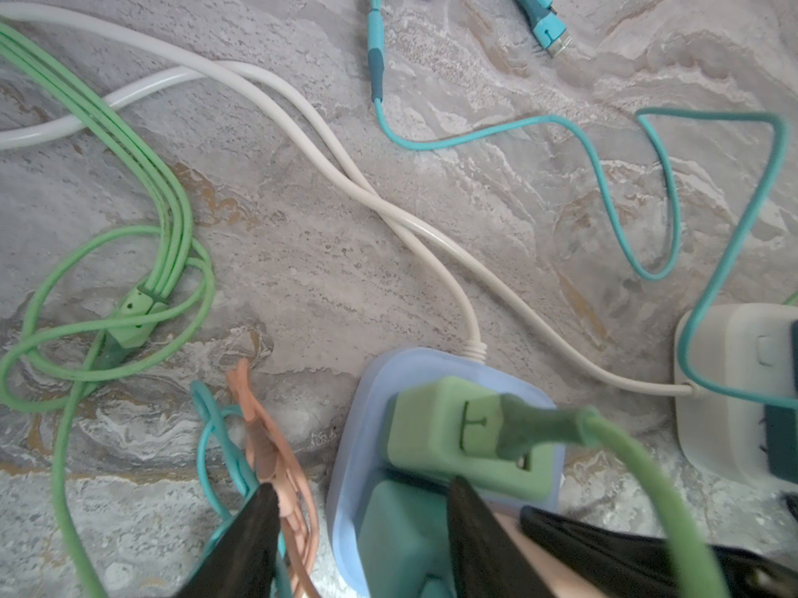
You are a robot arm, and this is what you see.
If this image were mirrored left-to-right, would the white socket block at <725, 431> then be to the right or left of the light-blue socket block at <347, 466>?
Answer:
left
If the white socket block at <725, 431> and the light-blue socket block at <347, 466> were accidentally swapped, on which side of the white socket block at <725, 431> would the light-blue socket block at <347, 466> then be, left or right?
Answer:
right
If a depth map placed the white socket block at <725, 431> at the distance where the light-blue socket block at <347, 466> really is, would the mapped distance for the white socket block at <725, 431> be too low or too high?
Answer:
too low
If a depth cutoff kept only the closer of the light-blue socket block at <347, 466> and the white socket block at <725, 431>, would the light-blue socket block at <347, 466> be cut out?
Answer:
no
